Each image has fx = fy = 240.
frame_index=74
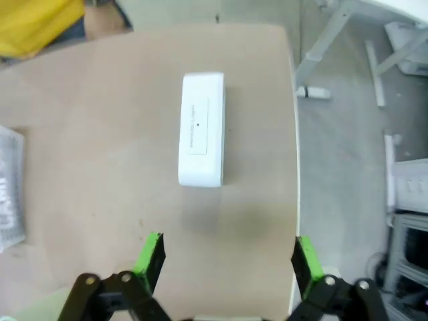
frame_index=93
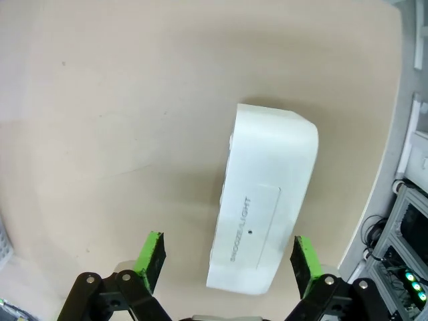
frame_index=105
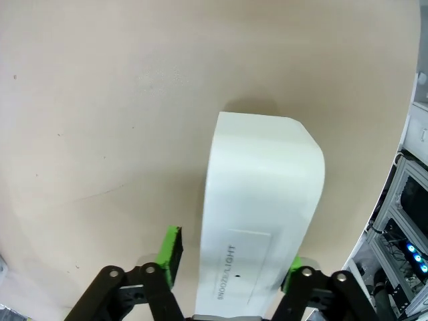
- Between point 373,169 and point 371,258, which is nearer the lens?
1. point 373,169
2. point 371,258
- 1
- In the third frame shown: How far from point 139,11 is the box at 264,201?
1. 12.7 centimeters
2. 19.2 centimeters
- 1
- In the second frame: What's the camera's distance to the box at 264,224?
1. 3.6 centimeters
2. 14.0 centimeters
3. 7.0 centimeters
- 2
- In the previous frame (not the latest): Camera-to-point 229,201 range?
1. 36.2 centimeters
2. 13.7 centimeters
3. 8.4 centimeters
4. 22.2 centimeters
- 2
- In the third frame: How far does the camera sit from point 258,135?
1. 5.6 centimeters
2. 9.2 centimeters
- 2
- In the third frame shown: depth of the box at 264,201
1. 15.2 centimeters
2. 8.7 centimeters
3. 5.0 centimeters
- 2
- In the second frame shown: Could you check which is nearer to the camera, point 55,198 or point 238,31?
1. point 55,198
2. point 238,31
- 2
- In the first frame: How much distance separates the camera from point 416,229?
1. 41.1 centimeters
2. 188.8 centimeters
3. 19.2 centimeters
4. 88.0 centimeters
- 4
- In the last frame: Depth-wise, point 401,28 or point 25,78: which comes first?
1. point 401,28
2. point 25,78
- 1
